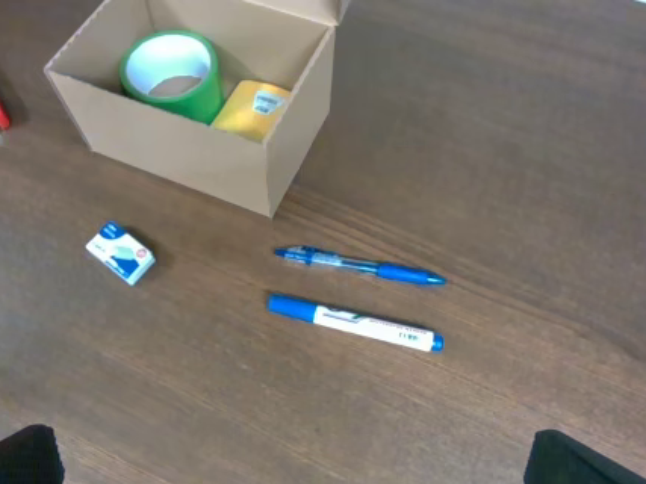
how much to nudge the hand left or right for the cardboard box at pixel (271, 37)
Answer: Roughly 2.4 centimeters to the left.
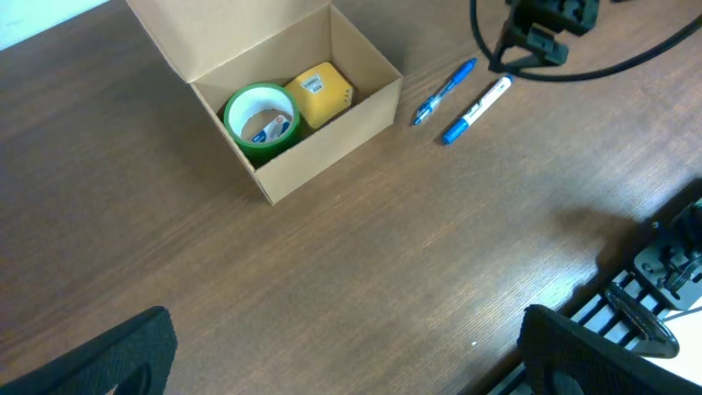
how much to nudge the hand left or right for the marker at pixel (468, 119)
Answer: Roughly 15.4 centimeters to the right.
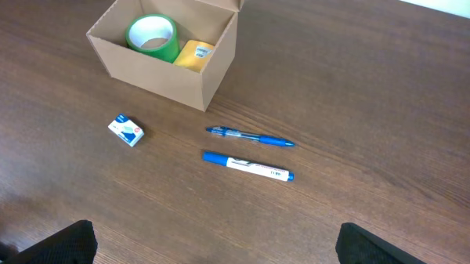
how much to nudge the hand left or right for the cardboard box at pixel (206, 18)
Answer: Roughly 2.1 centimeters to the left.
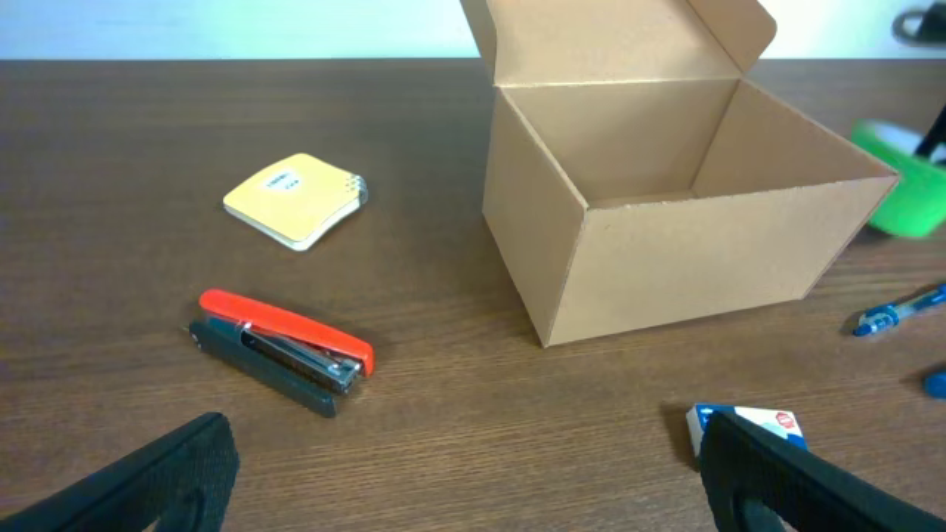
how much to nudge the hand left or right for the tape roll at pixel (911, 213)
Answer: Roughly 31.1 centimeters to the right.
